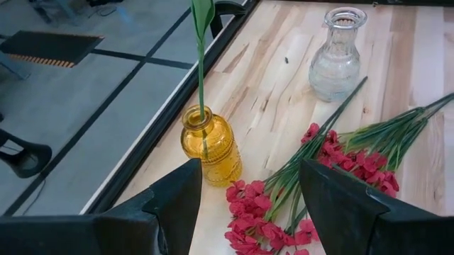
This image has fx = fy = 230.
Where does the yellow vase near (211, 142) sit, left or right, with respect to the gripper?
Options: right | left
left
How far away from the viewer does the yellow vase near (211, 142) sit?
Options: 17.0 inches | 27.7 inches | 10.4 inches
10.4 inches
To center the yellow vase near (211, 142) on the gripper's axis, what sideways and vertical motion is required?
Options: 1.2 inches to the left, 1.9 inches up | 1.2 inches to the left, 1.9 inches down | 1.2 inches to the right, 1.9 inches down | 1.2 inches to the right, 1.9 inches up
1.2 inches to the left, 1.9 inches down
